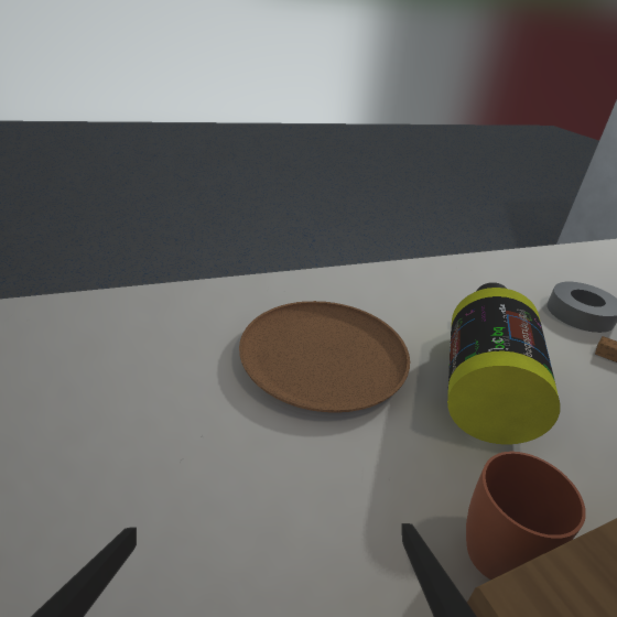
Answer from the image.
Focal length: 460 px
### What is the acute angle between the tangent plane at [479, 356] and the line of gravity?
Roughly 51 deg.

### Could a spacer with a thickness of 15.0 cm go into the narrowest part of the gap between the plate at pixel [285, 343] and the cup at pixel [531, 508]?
No.

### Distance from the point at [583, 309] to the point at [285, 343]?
Roughly 28.7 cm.

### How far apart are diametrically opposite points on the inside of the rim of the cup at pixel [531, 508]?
Roughly 4.4 cm.

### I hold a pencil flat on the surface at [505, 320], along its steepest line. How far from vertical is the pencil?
Roughly 82 deg.

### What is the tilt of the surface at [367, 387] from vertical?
Roughly 90 deg.

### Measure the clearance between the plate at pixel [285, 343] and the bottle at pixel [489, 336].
Roughly 3.0 cm.

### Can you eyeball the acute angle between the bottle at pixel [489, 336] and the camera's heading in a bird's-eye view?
Roughly 13 deg.

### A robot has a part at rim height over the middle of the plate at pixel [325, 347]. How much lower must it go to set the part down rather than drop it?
Roughly 0.9 cm.

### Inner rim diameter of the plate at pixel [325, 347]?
Roughly 13.1 cm.

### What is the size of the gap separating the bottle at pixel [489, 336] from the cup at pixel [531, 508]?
Roughly 5.7 cm.

